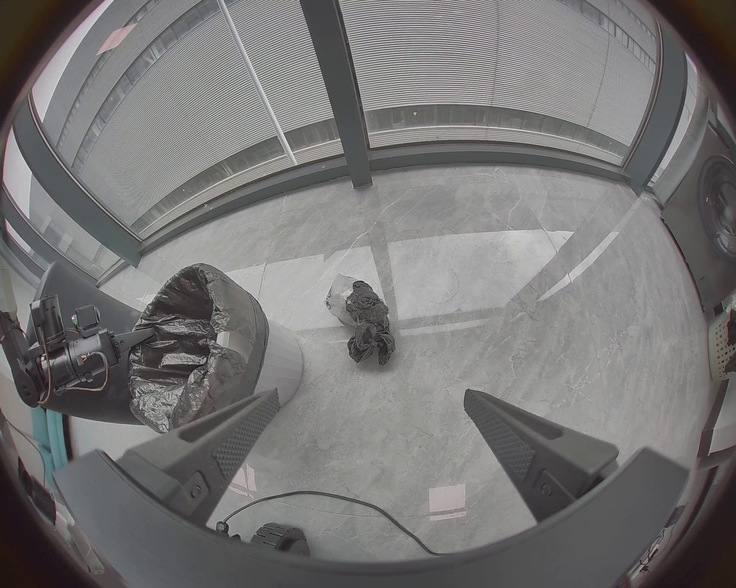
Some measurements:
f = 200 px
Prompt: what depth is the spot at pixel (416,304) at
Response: approx. 39.7 centimetres

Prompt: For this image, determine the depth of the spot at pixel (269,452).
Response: approx. 31.2 centimetres

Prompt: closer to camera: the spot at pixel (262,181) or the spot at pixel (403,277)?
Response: the spot at pixel (403,277)

